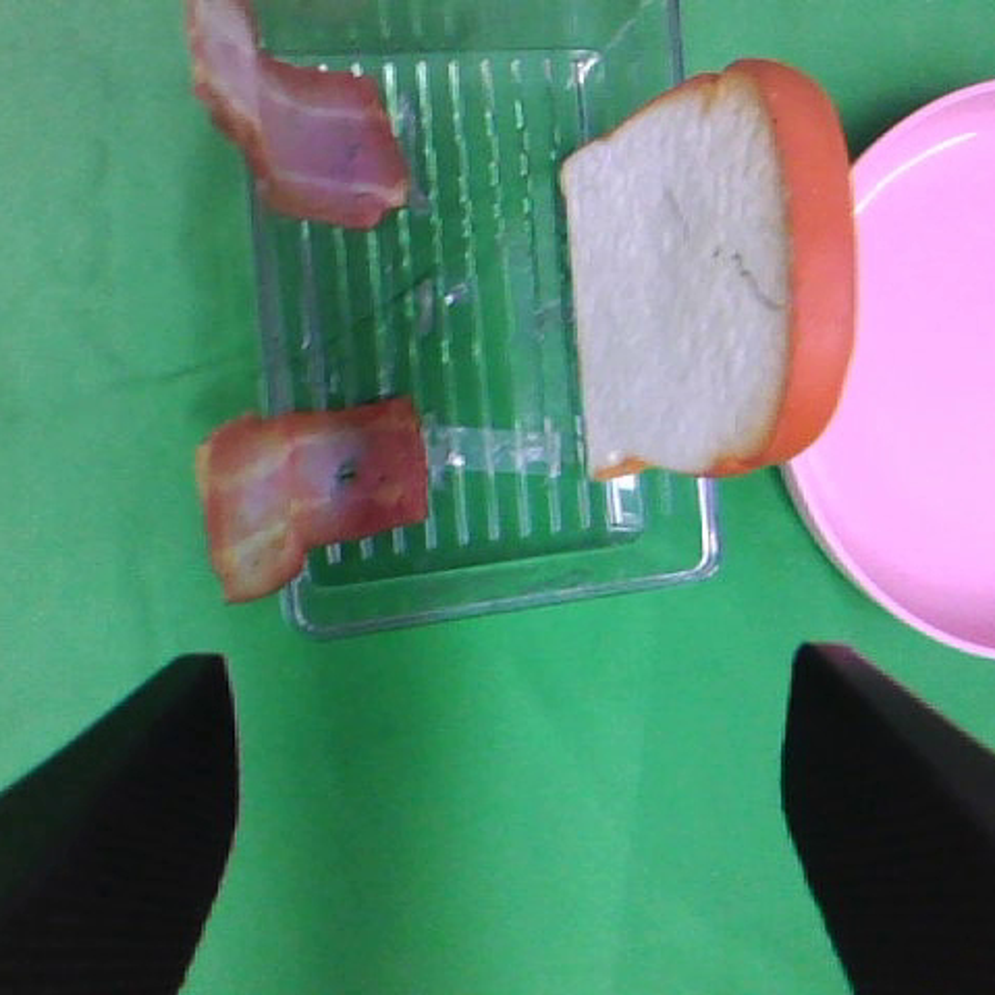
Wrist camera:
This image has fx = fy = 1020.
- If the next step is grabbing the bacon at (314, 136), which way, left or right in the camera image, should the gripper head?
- Left
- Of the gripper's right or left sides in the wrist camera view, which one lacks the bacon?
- Right
